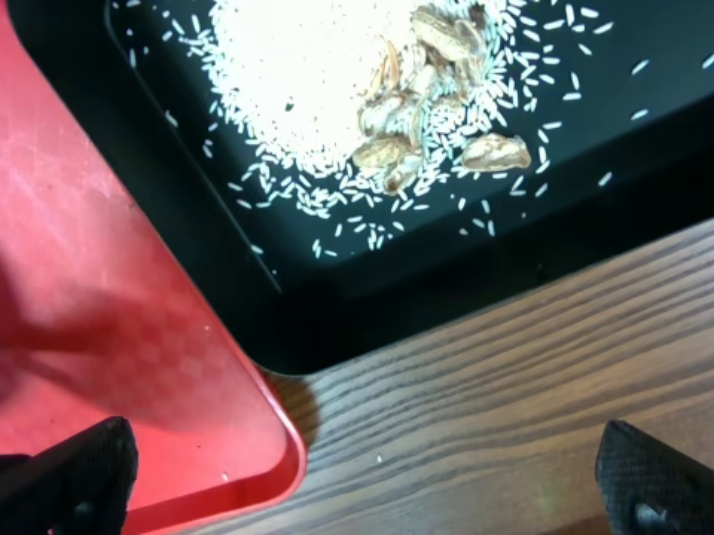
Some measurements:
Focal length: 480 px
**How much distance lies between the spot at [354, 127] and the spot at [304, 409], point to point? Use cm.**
16.1

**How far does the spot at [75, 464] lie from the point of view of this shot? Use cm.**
7.6

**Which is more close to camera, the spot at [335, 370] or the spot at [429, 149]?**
spot at [429, 149]

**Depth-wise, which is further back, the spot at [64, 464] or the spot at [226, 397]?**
spot at [226, 397]

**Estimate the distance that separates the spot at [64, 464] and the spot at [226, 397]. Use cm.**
21.0

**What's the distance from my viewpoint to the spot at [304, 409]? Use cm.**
27.6

